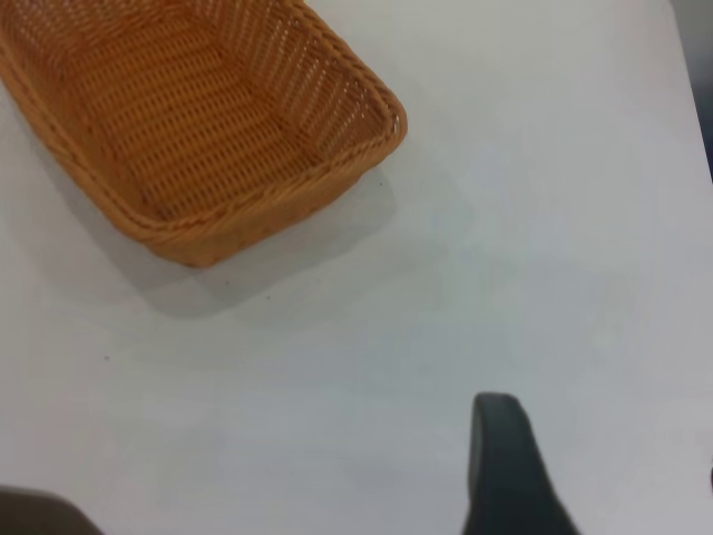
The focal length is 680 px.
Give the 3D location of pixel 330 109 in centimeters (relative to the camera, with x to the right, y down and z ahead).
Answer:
(-1.5, -12.0, 49.7)

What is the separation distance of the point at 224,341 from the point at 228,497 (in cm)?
10.0

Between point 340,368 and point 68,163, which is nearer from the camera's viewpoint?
point 68,163

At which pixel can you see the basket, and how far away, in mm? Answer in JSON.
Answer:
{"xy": [202, 112], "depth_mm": 533}

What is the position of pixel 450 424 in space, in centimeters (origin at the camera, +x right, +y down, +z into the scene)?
(6.5, 9.7, 43.8)

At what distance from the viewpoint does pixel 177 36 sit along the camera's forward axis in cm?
56.6

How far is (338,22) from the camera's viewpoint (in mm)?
614

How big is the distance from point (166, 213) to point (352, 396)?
18.6 centimetres

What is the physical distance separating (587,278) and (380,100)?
20.5 centimetres

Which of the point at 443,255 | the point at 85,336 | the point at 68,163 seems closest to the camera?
the point at 68,163

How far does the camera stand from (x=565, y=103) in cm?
59.6

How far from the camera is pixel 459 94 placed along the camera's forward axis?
0.59 meters

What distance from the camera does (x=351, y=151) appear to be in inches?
16.62

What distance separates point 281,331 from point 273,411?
0.183 ft

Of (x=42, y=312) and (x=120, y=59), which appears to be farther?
(x=120, y=59)

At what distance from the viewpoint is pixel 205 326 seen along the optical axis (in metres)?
0.45

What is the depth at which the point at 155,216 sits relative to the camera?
18.93 inches

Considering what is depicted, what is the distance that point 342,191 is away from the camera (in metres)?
0.48
